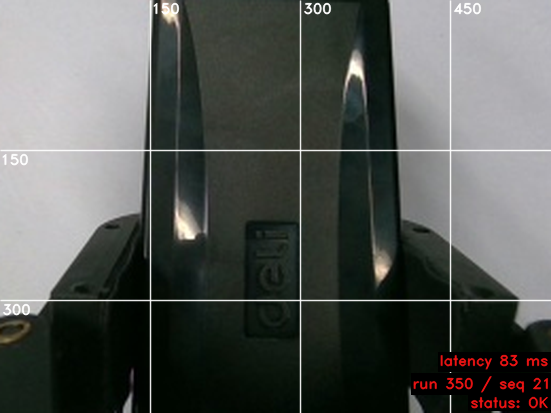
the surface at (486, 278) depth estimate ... 7 centimetres.
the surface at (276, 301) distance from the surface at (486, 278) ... 3 centimetres.
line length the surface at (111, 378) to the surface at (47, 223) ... 8 centimetres.
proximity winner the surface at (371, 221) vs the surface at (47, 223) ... The surface at (371, 221).
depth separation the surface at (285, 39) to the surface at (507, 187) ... 6 centimetres.
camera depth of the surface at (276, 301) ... 7 centimetres.
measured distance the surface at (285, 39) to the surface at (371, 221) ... 4 centimetres.
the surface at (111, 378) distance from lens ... 6 centimetres.
